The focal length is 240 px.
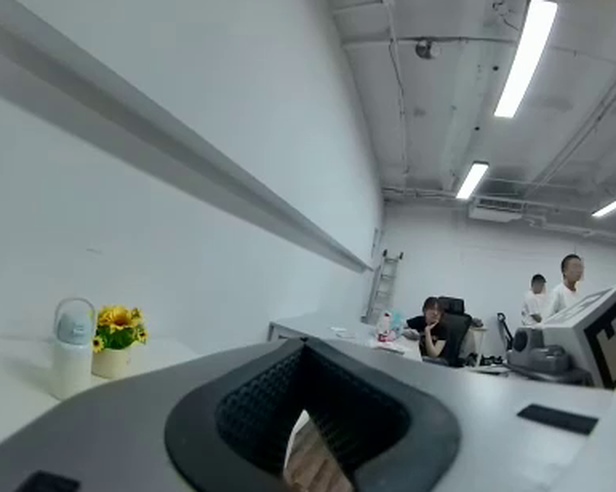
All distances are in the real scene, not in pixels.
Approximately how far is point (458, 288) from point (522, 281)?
1.319 metres

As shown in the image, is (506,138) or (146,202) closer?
(146,202)

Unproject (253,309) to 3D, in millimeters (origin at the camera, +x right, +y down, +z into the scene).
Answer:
(-313, 370, 1368)

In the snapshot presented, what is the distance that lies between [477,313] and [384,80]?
430.0 centimetres

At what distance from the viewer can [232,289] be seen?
46.19 inches

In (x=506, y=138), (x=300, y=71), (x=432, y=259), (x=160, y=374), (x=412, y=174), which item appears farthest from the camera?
(x=432, y=259)

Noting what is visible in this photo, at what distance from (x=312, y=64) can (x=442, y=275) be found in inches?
171.46

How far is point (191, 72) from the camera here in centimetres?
56.0

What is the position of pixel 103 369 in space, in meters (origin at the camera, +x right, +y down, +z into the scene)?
(-0.482, 0.308, 0.442)

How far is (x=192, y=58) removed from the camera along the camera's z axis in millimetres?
548

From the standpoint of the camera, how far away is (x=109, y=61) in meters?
0.355

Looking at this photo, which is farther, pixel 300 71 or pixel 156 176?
pixel 300 71

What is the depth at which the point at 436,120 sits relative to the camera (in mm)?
2506

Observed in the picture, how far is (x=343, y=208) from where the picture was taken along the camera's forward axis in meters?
2.156

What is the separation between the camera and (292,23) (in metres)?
0.941

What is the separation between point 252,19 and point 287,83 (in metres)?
0.352

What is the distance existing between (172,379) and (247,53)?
41.06 inches

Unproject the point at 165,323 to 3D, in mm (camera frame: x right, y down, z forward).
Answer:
(-538, 304, 827)

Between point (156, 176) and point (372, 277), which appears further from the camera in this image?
point (372, 277)

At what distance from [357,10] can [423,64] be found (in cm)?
89.3

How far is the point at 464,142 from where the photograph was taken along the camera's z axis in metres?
2.734

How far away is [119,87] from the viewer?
0.436 m

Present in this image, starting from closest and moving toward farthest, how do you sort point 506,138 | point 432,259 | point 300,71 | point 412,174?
point 300,71
point 506,138
point 412,174
point 432,259
